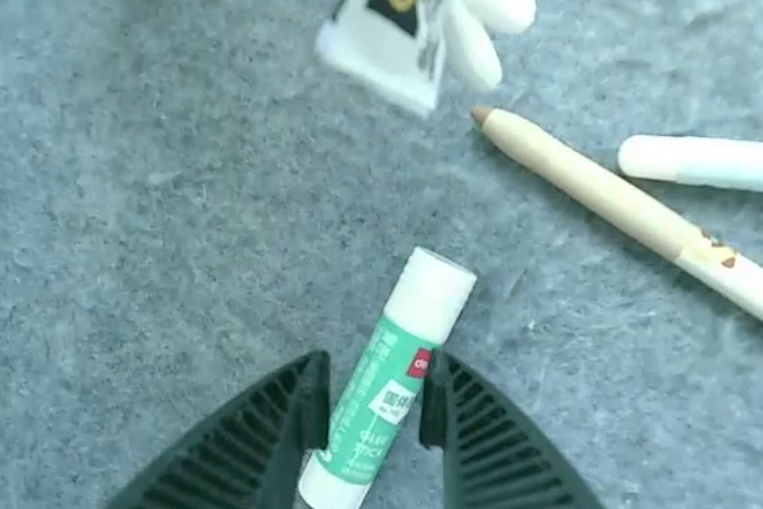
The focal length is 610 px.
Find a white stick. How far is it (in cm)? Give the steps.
Location: (705, 162)
Opposite edges: (701, 185), (705, 137)
Apparent size = √((705 − 701)² + (185 − 137)²) = 48 px
True size ≈ 1.2 cm
Depth = focal length × true size ÷ apparent size = 610 × 1.2 ÷ 48 = 15.2 cm
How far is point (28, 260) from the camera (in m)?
0.229
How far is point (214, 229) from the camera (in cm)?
20.5
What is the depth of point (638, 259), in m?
0.165
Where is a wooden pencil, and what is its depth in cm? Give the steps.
Location: (598, 186)
Opposite edges: (625, 232), (648, 195)
Apparent size = √((648 − 625)² + (232 − 195)²) = 44 px
True size ≈ 1.1 cm
Depth = focal length × true size ÷ apparent size = 610 × 1.1 ÷ 44 = 15.2 cm
